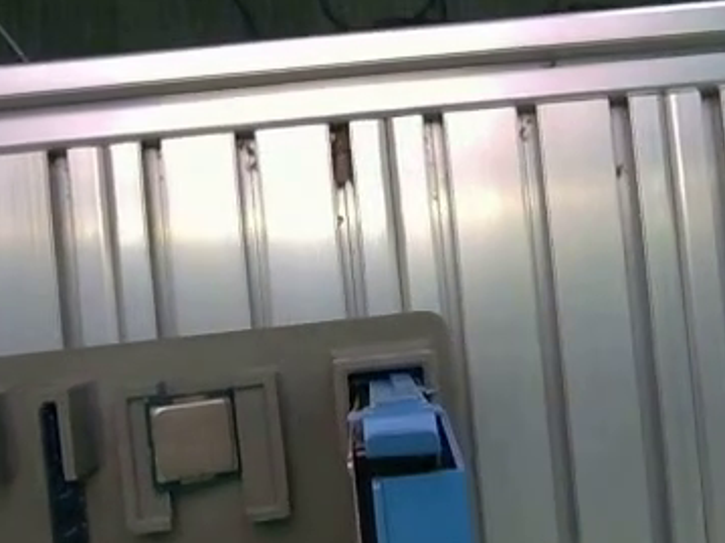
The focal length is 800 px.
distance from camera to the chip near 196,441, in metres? 0.318
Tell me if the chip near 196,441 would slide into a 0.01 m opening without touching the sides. nope
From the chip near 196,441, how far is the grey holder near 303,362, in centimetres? 5.2
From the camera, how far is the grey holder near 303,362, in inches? 12.9
